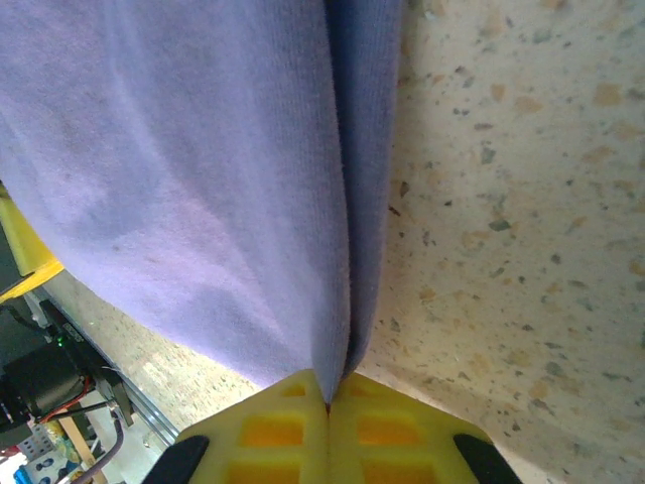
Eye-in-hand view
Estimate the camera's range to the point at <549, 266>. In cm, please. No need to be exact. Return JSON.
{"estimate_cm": 6}
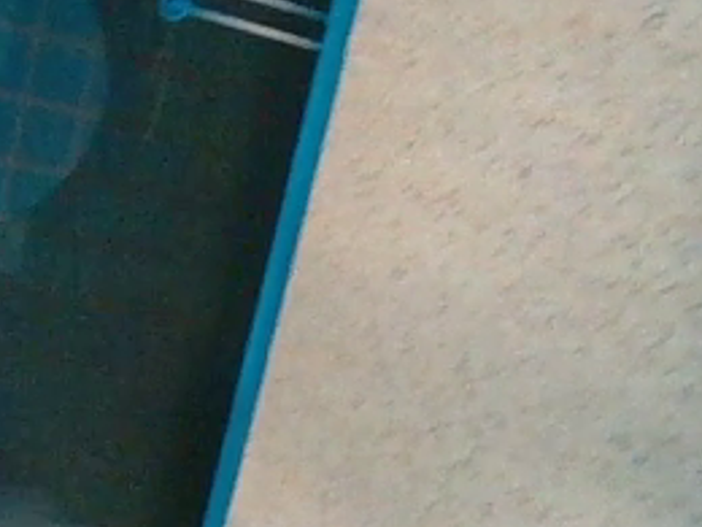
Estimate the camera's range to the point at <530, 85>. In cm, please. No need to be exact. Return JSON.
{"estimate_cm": 42}
